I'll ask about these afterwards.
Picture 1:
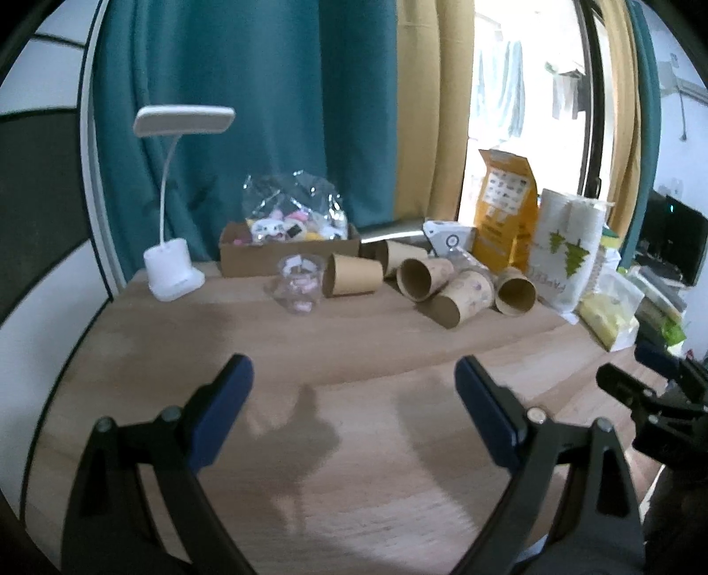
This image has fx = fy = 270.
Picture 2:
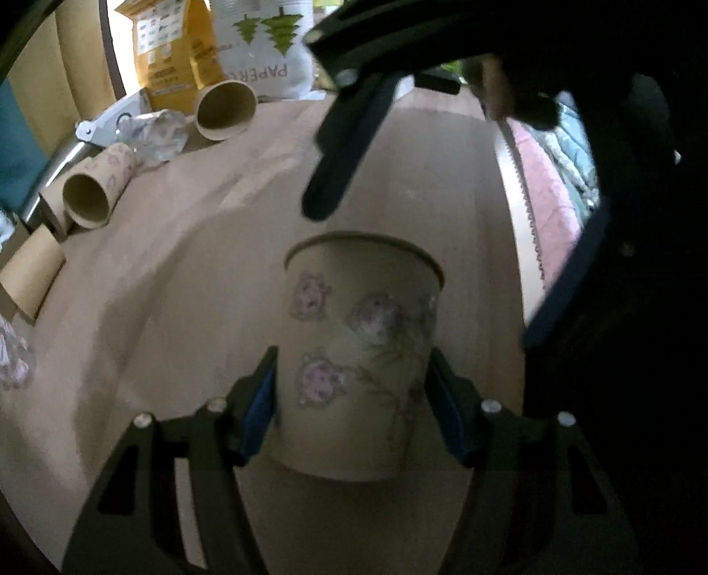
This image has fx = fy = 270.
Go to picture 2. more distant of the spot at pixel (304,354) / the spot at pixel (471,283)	spot at pixel (471,283)
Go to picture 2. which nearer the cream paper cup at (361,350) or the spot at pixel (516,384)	cream paper cup at (361,350)
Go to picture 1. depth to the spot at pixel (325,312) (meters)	0.400
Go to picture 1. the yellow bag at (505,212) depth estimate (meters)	0.475
